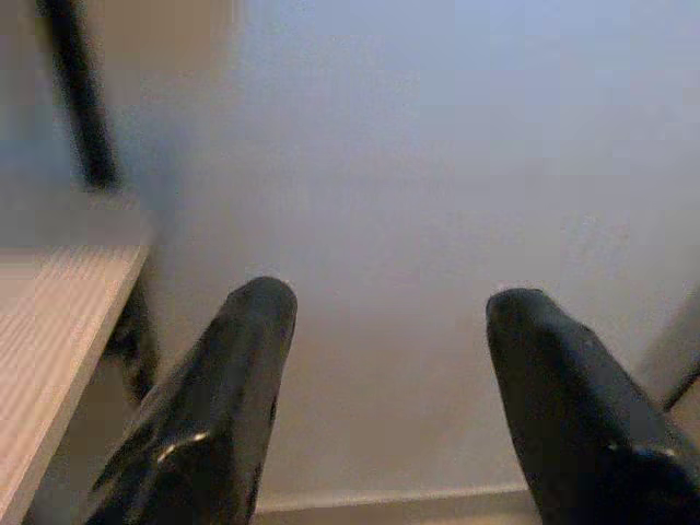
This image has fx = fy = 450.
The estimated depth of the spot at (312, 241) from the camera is 44 cm.
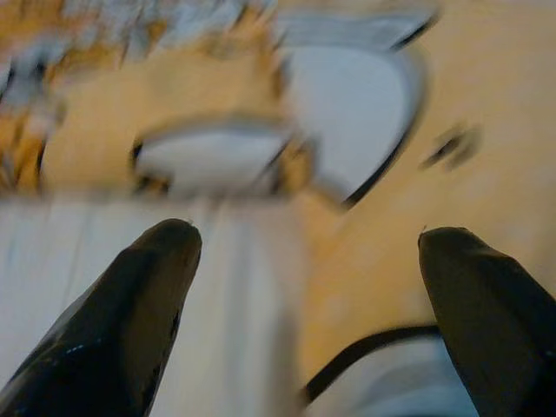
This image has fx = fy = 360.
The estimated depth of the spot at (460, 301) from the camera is 8 cm.
